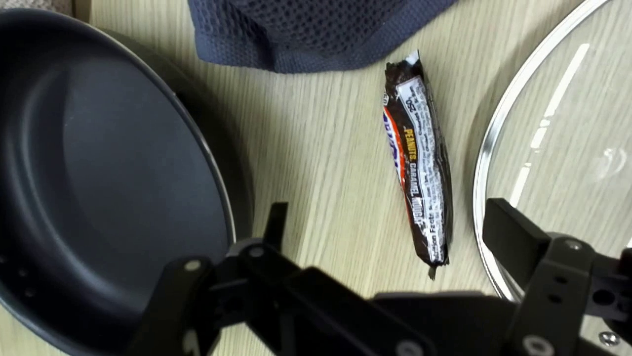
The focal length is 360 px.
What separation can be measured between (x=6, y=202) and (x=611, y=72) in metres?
0.480

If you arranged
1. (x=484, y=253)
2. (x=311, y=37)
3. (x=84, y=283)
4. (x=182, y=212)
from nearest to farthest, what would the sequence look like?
(x=311, y=37)
(x=484, y=253)
(x=182, y=212)
(x=84, y=283)

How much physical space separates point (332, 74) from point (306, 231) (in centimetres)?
12.0

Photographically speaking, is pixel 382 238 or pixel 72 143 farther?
pixel 72 143

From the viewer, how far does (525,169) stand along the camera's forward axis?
229 millimetres

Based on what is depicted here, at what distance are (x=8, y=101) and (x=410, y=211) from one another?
345 millimetres

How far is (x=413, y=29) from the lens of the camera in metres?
0.219

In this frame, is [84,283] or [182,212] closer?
[182,212]

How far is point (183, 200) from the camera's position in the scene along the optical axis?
0.306m

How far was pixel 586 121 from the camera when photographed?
0.697 ft

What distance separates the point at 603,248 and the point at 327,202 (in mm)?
181

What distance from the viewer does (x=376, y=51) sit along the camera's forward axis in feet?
0.741

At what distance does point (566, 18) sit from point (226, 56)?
0.192 m

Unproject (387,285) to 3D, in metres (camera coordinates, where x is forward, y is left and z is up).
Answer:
(0.280, -0.054, -0.082)

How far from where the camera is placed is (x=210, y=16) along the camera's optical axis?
20.9cm

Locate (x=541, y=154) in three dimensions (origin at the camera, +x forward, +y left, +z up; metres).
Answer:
(0.224, -0.138, 0.015)

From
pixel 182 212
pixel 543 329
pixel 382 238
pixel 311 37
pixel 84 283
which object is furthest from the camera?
pixel 84 283

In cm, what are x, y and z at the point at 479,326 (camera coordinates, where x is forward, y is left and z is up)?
(8.7, -3.9, -3.5)

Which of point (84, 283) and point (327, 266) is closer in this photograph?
point (327, 266)

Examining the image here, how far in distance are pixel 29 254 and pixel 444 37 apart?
0.402m

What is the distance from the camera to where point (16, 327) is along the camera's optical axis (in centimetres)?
44.6

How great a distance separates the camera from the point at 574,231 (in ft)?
0.760

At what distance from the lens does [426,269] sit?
267 mm
